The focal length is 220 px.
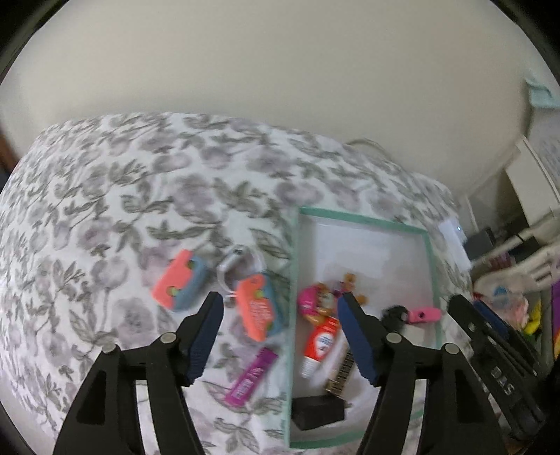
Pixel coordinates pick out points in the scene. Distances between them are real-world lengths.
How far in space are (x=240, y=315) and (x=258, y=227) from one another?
11.6 centimetres

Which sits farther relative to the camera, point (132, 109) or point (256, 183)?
point (132, 109)

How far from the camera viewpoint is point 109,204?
10.03 inches

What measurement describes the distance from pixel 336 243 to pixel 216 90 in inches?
14.36

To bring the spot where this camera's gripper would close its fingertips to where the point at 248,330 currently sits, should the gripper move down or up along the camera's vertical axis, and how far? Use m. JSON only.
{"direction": "down", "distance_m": 0.060}

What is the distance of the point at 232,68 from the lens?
0.296 meters

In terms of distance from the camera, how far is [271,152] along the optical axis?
0.342 m

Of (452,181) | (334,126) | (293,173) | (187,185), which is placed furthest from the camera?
(452,181)

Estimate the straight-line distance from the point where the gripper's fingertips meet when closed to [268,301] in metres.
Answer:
0.092

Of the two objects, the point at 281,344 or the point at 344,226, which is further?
the point at 344,226

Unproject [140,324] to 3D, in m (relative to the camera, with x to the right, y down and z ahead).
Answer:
(-0.165, 0.100, 0.204)

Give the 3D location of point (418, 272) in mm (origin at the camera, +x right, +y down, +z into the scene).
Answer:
(227, 52, 296)

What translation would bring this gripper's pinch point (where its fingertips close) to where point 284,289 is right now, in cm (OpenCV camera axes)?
(0.7, 2.5, 12.5)

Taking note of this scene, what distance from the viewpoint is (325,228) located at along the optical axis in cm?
29.5

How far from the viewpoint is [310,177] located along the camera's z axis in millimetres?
334

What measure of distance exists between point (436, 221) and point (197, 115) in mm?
533

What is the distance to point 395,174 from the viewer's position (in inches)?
15.18

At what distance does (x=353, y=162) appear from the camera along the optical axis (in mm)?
371

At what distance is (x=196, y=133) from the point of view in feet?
1.104

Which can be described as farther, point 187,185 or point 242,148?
point 242,148

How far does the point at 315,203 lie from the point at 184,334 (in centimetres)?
27.2

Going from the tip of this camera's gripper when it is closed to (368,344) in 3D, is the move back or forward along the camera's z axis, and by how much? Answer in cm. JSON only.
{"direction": "back", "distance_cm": 5.8}

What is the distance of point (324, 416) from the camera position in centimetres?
16.3

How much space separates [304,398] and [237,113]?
0.495m

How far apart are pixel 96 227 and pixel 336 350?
1.235 ft

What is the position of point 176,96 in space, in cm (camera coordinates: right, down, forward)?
(-21.8, -30.6, 34.3)

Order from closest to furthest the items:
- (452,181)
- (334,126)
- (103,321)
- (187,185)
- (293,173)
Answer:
1. (103,321)
2. (187,185)
3. (293,173)
4. (334,126)
5. (452,181)
